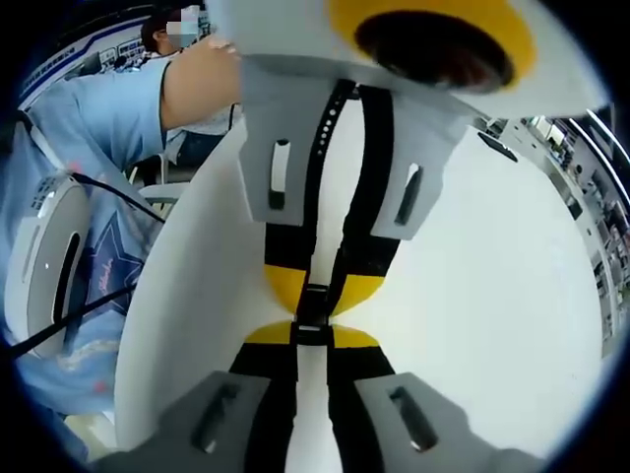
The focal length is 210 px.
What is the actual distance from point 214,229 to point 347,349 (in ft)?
0.487

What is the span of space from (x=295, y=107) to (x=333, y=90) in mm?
14

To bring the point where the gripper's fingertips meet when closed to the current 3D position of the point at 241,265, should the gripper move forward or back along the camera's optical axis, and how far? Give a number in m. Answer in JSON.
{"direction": "forward", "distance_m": 0.025}

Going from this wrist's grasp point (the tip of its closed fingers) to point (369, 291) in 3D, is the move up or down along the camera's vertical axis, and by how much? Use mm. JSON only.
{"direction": "up", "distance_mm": 24}

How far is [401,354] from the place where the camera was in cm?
12.0

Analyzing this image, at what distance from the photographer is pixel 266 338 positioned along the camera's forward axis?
8.7cm

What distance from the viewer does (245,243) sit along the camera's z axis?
0.164 metres

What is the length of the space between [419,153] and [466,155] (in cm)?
36.7

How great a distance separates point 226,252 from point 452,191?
0.892 feet

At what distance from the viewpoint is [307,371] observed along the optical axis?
0.371 feet

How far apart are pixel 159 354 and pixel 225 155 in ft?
0.763

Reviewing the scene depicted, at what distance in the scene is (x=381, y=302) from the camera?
0.470 ft

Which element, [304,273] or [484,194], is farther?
[484,194]

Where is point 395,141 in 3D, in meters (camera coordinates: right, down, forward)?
(0.029, -0.033, 0.065)

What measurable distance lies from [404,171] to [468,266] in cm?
16.0

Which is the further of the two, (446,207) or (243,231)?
(446,207)

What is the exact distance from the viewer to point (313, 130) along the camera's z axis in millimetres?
65

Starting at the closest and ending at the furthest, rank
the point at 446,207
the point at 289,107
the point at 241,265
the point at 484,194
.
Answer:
the point at 289,107
the point at 241,265
the point at 446,207
the point at 484,194

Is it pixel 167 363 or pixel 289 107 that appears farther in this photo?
pixel 167 363

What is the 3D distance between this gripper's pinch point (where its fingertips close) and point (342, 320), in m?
0.011

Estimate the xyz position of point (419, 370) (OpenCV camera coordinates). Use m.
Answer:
(0.076, 0.098, 0.112)

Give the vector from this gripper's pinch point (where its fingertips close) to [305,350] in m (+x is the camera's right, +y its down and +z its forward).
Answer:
(-0.018, 0.023, -0.003)

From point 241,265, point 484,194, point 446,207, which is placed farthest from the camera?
point 484,194

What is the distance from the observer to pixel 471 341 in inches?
4.78

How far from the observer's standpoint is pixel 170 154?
59.9cm

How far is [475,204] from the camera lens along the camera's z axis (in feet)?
0.717

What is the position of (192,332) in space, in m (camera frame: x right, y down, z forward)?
(-0.089, 0.071, 0.118)
